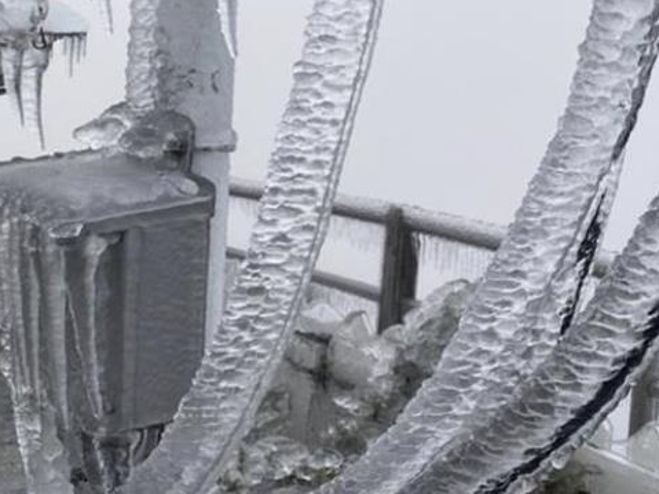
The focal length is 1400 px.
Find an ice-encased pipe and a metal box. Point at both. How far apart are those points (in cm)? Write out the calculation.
Ice-encased pipe: at (560, 174), depth ≈ 171.9 cm
Metal box: at (117, 277), depth ≈ 201.9 cm
Gap in the image plane ≈ 64.6 cm
Depth gap = 201.9 - 171.9 = 30.0 cm
Straight-line distance = √(gap in the image plane² + depth gap²) = √(64.6² + 30.0²) = 71.2 cm
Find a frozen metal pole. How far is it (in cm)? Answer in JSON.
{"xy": [182, 35], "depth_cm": 224.3}
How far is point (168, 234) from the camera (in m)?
2.061
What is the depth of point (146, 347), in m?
2.061
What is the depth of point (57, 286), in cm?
201.2
